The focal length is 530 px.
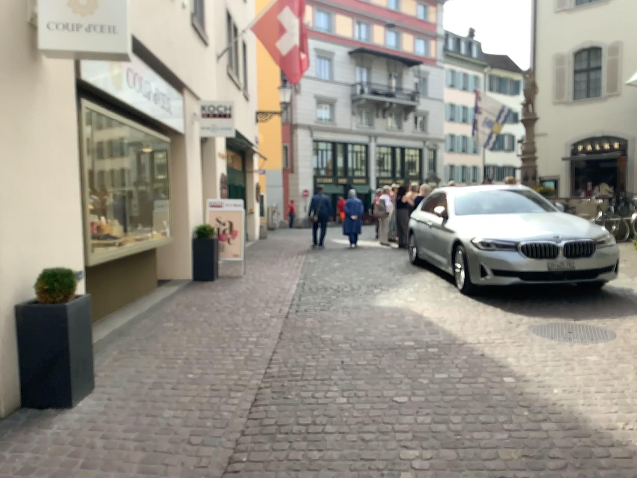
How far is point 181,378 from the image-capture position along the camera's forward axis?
403 centimetres

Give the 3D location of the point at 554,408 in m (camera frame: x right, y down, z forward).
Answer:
(1.45, 1.02, 3.16)

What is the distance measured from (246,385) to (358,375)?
831 millimetres

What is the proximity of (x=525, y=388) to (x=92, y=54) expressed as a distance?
155 inches

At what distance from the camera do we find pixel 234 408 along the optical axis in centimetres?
346

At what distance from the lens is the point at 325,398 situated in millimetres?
3541

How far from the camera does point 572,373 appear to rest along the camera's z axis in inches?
146

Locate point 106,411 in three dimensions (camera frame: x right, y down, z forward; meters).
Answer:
(-1.34, 1.12, 3.42)

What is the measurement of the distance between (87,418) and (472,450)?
2321 mm

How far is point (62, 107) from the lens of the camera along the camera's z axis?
13.5ft

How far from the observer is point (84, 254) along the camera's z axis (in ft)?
15.7

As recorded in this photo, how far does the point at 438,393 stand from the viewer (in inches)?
138

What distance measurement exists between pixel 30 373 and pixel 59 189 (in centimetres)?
143

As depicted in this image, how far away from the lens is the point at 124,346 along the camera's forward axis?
486cm

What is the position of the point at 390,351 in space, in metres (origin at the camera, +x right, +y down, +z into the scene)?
(0.66, 0.96, 4.50)

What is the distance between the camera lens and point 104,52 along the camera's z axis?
3.98 meters

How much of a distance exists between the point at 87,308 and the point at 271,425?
161cm
